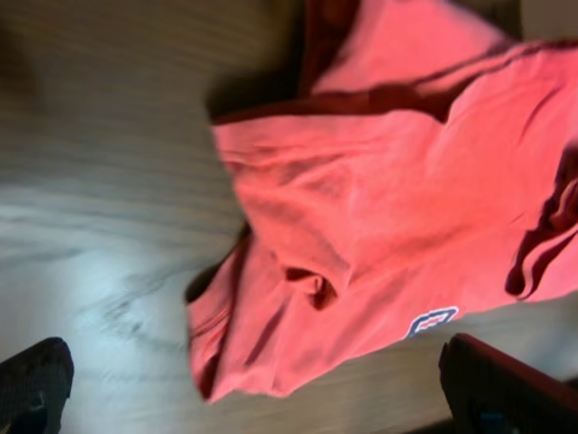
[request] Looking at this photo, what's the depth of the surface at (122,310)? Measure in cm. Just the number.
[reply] 17.9
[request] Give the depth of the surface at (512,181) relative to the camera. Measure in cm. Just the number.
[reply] 25.6
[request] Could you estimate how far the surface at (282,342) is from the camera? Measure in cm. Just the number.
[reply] 22.2
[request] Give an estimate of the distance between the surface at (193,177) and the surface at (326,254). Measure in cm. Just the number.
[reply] 7.9
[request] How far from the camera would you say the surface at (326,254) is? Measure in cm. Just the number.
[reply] 20.4
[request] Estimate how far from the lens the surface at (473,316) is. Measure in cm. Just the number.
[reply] 35.7
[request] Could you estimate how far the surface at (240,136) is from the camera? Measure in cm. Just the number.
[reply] 16.5
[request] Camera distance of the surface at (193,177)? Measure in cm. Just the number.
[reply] 17.2
